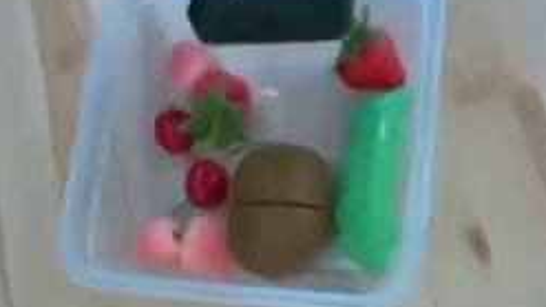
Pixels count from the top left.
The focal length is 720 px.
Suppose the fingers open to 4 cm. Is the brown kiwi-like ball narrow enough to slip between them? No
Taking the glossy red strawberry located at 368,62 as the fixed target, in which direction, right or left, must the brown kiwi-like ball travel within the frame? right
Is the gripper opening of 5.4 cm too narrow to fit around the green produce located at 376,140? No
